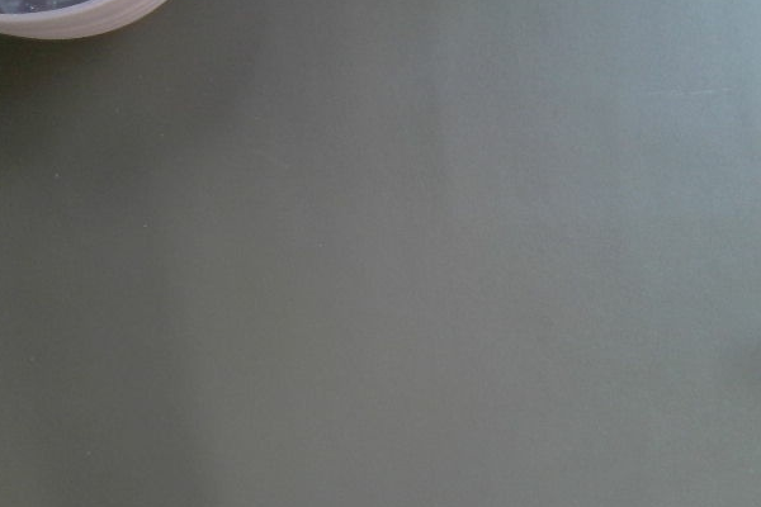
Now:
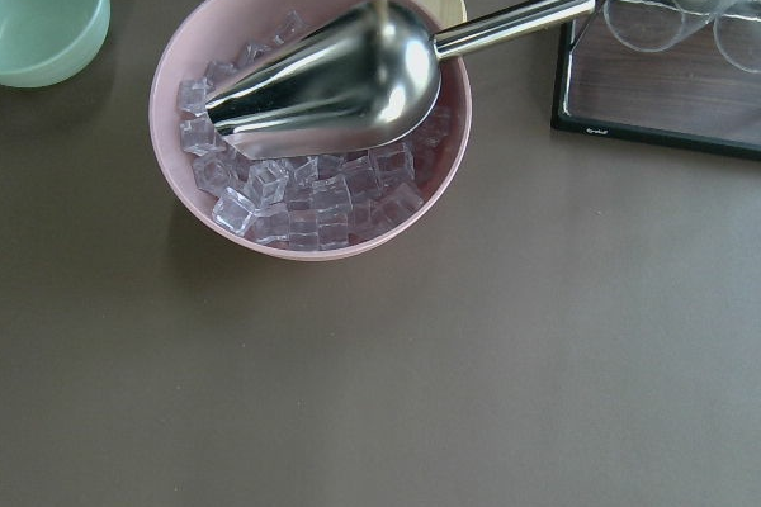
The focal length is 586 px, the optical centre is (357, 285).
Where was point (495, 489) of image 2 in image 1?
[392, 259]
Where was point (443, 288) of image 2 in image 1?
[282, 44]
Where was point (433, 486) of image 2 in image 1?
[325, 273]
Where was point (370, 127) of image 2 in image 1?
out of view
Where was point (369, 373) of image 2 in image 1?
[221, 168]
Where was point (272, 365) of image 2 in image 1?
[100, 188]
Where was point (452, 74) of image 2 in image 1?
out of view
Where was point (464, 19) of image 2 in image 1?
out of view
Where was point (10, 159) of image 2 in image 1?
out of view
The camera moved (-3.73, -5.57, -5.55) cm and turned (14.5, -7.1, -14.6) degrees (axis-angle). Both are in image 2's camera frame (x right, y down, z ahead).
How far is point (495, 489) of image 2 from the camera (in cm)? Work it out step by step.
Same point in image 1: (392, 259)
Lens distortion: small
With the camera's turn undone = (392, 259) rotated by (-14.5, 7.1, 14.6) degrees = (453, 428)
Shift in y = 428 - 489 = -61 px
Pixels from centre = 428 - 285 = 143 px
Depth = (focal length * move down - pixels from centre * move ahead) / shift = (586 * (-5.57) - 143 * (-5.55)) / (-61) = (-3264.02 - (-793.65)) / (-61) = -2470.37 / (-61) = 40.5 cm
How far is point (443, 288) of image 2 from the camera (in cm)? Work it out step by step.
Same point in image 1: (282, 44)
Lens distortion: small
With the camera's turn undone = (282, 44) rotated by (-14.5, 7.1, 14.6) degrees = (398, 202)
Shift in y = 202 - 288 = -86 px
Pixels from centre = 202 - 285 = -83 px
Depth = (focal length * move down - pixels from centre * move ahead) / shift = (586 * (-5.57) - (-83) * (-5.55)) / (-86) = (-3264.02 - 460.65) / (-86) = -3724.67 / (-86) = 43.3 cm
